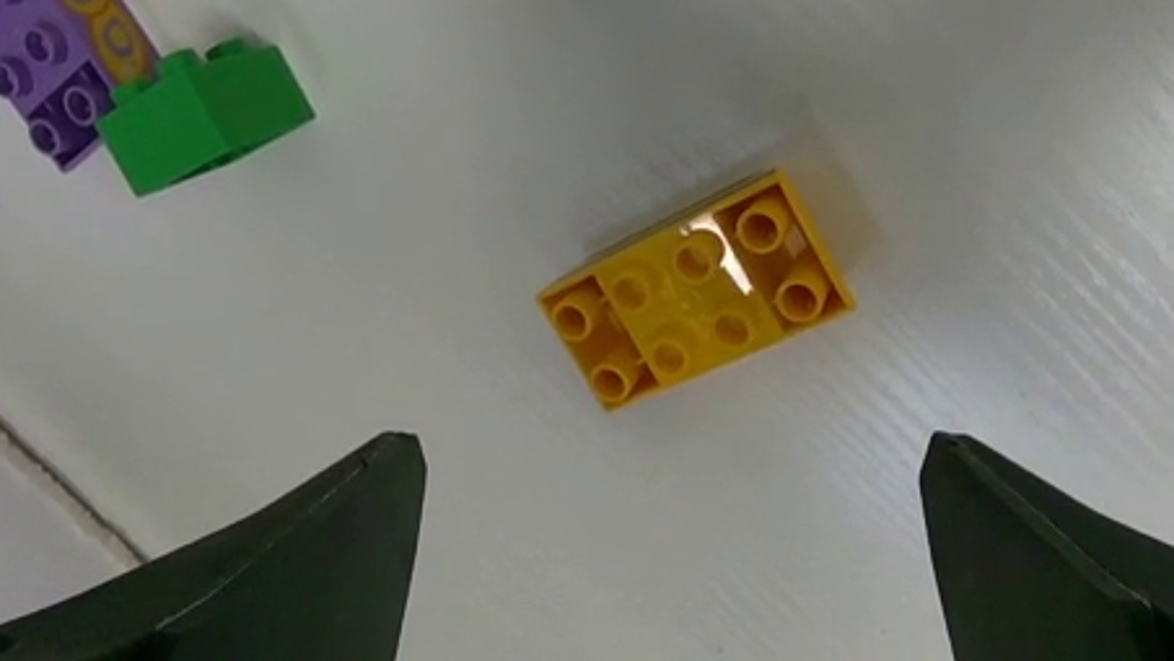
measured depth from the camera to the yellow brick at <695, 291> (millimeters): 211
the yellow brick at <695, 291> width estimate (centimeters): 3
